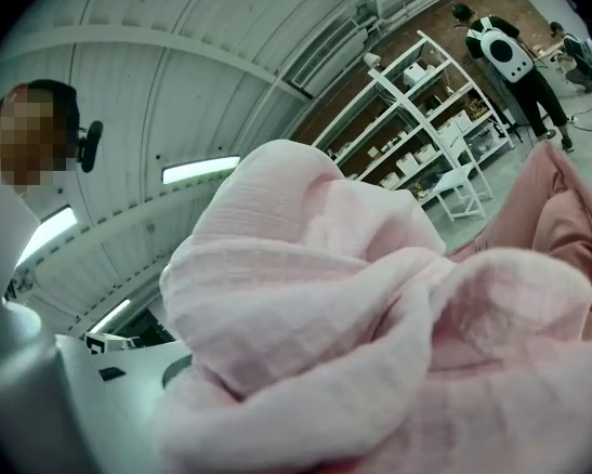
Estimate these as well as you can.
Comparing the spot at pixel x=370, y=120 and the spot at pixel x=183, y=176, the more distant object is the spot at pixel x=370, y=120.
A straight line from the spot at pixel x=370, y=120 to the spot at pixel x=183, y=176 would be 3.20 m long.
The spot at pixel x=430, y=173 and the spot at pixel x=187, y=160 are 4.05 m apart.
